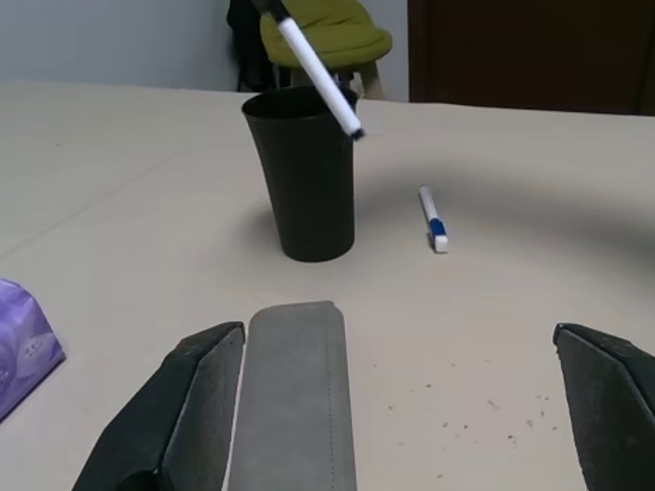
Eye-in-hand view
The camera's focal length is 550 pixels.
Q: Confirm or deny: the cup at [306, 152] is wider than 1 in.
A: yes
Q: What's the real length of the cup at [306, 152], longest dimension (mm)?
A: 131
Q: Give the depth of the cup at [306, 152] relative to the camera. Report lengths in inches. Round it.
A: 14
